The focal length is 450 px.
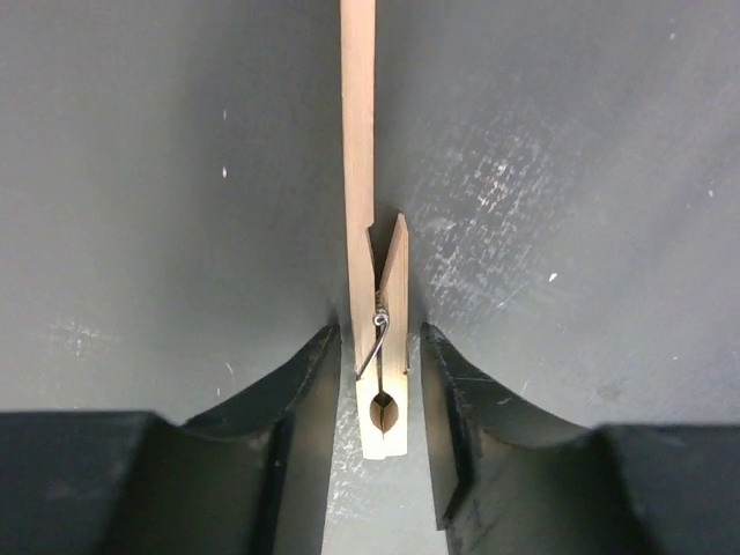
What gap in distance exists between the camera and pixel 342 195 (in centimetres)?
12.7

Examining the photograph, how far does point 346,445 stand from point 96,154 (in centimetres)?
13.1

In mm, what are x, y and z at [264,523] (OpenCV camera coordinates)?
(-18, 39, 71)

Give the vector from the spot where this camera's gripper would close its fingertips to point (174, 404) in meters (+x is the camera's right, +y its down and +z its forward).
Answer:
(-0.073, 0.026, 0.012)

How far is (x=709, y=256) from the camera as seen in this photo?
147 mm

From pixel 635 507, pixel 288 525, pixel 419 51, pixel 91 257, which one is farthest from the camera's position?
pixel 91 257

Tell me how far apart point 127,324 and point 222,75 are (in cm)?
8.3

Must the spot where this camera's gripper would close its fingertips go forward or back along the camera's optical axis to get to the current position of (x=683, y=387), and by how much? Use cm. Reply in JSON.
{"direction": "forward", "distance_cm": 2.8}

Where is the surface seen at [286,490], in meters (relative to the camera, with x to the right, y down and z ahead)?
(-0.017, 0.039, 0.083)

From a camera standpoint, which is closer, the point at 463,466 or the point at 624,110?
the point at 463,466

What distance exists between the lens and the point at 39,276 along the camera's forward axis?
0.433 ft

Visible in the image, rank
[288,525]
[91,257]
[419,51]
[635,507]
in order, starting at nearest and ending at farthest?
[635,507], [288,525], [419,51], [91,257]

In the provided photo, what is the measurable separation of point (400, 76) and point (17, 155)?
0.100 metres

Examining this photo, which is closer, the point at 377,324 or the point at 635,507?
the point at 635,507

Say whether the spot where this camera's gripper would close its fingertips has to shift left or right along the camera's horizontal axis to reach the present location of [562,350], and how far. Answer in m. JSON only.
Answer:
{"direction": "right", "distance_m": 0.066}

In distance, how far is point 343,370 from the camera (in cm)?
15.9

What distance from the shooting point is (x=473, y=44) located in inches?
4.34

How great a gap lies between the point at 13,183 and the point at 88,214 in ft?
0.062

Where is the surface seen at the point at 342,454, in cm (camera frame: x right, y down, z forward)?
(-1.3, 7.1, 18.1)

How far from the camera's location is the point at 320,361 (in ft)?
0.398

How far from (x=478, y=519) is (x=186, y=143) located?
0.356 feet

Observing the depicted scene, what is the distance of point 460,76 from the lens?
11.4 centimetres

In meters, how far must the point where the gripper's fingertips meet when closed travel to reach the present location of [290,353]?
0.031

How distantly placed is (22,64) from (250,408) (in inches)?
3.87

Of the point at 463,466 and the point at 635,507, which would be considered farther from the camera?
the point at 463,466

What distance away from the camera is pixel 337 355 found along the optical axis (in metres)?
0.148

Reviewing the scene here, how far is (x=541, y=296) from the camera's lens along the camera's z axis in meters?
0.150
